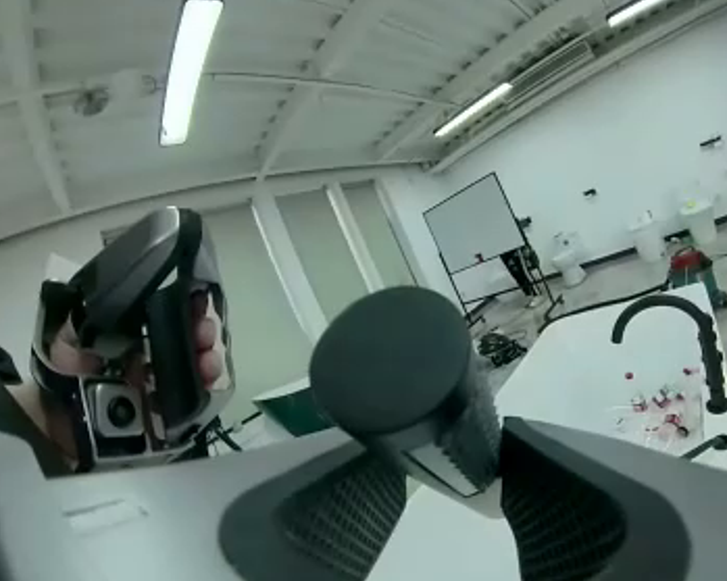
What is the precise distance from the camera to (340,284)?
4215mm

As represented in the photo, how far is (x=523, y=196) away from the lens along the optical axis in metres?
4.549

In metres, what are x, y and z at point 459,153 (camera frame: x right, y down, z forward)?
(1.497, -2.289, 4.737)

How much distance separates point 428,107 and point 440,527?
13.666 feet

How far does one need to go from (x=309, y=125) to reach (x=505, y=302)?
376.4 centimetres

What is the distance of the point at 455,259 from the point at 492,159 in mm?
2107

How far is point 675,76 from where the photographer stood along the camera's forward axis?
2.147 m

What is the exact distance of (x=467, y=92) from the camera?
10.812 feet

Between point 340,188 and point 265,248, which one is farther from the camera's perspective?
point 340,188

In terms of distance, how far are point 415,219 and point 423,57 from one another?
8.735 ft

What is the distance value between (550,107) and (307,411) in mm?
5044

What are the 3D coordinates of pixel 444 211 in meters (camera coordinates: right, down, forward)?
(1.039, -1.049, 3.968)

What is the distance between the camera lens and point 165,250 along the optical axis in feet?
0.542

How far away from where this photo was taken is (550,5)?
2.003 m

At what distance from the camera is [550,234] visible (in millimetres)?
4413

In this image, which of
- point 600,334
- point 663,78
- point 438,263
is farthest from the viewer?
point 438,263

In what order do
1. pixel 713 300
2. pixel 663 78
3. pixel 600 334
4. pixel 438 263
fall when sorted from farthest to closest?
pixel 438 263
pixel 663 78
pixel 713 300
pixel 600 334

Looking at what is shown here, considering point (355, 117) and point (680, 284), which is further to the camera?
point (355, 117)

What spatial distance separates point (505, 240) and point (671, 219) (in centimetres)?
253.4

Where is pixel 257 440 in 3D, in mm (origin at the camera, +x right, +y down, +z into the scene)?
(-1110, 1484, 3117)

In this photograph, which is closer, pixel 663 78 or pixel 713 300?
pixel 713 300

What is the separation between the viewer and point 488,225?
11.602ft

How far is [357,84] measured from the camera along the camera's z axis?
8.729ft
